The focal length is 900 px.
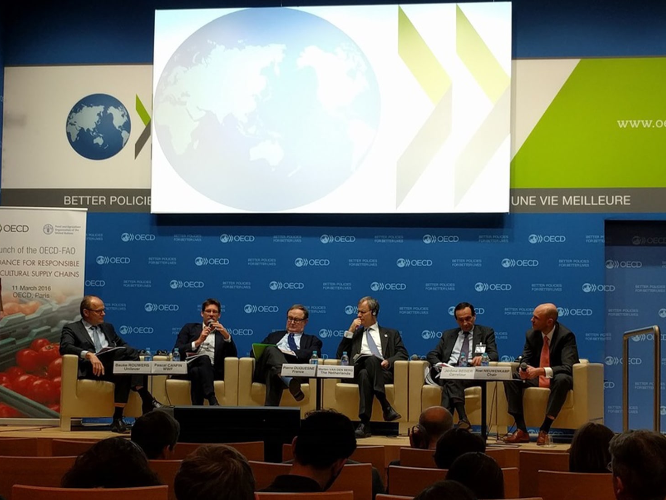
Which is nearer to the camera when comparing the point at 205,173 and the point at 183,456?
the point at 183,456

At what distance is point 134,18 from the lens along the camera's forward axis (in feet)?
30.9

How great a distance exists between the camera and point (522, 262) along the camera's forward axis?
8.84 metres

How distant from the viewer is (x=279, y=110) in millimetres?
8958

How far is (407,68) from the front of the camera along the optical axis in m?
8.90

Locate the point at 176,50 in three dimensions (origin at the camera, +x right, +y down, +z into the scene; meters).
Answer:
(-1.59, -2.03, 9.10)

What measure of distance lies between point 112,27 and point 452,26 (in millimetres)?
3548

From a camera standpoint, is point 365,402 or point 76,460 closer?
point 76,460

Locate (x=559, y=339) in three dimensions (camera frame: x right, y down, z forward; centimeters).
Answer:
(190, 75, 759)

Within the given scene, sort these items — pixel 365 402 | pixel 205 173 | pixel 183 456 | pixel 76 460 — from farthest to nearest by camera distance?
pixel 205 173, pixel 365 402, pixel 183 456, pixel 76 460

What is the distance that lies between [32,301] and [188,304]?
1.50 metres

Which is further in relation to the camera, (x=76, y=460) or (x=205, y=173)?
(x=205, y=173)

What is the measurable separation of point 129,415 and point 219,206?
2277 millimetres

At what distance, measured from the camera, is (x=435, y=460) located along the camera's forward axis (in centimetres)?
336

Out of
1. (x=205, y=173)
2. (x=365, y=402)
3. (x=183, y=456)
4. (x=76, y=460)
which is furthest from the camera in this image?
(x=205, y=173)

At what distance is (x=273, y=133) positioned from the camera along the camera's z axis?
895 cm

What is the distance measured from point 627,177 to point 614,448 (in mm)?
6804

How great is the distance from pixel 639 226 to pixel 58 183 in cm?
591

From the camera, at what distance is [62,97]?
30.8 ft

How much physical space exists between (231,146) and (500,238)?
283 centimetres

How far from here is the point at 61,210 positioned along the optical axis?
8704 mm

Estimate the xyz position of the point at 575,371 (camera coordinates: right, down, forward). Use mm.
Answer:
(2003, 998, 7480)

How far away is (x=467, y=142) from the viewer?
879 cm
